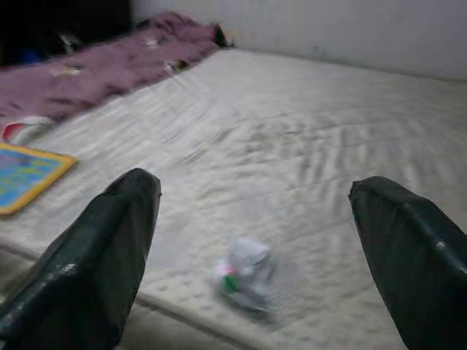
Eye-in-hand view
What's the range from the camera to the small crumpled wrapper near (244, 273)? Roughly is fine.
Depth: 0.35 meters.

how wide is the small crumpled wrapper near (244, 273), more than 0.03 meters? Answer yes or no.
Yes

